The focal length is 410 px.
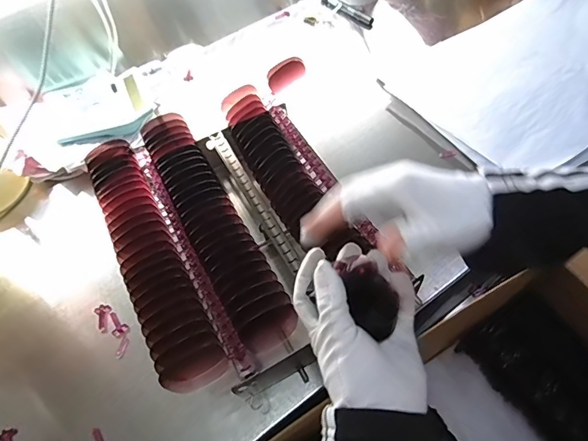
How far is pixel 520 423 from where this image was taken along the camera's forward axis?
1.604 feet

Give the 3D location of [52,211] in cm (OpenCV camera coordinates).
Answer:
(-37.0, -1.4, 66.1)

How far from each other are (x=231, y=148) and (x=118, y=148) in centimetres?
12.9

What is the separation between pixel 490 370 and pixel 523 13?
1.937 ft

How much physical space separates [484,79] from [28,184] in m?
0.705

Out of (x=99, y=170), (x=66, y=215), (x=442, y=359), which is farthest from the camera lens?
(x=66, y=215)

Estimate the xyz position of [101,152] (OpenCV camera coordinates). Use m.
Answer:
(-0.224, -0.080, 0.500)

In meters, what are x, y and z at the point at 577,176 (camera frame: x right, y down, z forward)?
(0.207, -0.032, 0.291)

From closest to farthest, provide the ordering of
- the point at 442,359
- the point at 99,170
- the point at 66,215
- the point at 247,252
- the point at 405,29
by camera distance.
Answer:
1. the point at 247,252
2. the point at 99,170
3. the point at 442,359
4. the point at 66,215
5. the point at 405,29

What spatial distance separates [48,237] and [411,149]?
57.2cm

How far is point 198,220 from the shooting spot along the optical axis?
1.360 ft

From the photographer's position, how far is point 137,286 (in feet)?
1.322

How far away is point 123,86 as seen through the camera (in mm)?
675

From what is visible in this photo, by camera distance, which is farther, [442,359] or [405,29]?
[405,29]

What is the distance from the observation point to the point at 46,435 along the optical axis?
2.174ft

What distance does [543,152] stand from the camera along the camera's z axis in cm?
52.1

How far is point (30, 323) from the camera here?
0.708 metres

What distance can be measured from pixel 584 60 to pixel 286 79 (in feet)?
1.510

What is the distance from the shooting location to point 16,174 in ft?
1.949

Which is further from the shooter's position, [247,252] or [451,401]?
[451,401]

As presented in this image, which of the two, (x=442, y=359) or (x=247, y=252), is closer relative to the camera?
(x=247, y=252)

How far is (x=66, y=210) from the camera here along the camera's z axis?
671 millimetres

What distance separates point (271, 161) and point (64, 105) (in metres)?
0.372
